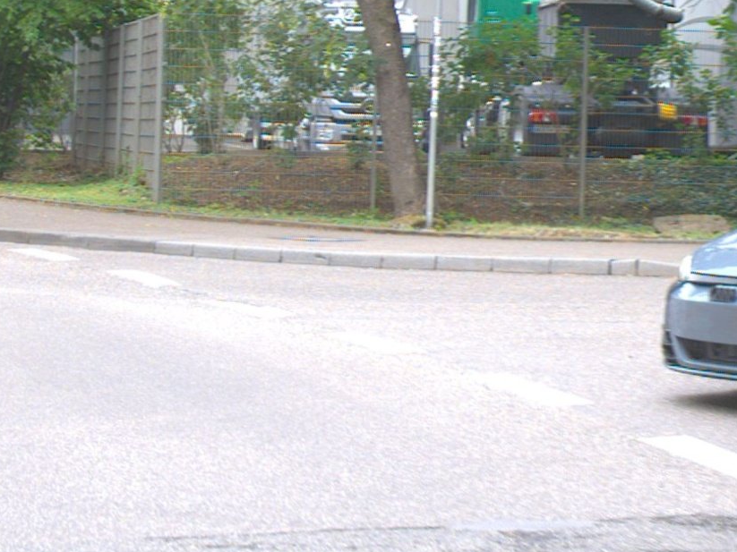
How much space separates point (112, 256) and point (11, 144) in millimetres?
14652

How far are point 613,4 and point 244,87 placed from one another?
19.7 feet

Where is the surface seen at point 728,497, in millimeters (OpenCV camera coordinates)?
(1403, 860, 11984)

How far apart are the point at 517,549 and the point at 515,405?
4.74 meters

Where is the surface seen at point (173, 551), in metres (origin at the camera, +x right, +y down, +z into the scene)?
(-0.68, 0.95, 10.72)

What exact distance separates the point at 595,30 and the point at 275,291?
49.8 feet

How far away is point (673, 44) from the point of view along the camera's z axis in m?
40.9

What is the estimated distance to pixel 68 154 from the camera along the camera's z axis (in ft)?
143

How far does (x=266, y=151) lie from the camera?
38.3m

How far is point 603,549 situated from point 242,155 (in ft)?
87.7

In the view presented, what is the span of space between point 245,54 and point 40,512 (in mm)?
26293

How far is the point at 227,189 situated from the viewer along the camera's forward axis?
118 feet

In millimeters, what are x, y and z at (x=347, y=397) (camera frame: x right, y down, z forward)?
(-106, 629, 15994)

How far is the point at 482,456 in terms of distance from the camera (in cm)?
1341

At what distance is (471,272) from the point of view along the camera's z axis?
2559 cm

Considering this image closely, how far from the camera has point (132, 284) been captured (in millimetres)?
24302

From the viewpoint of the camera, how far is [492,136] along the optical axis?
36.1 m

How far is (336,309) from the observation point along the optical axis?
21.6m
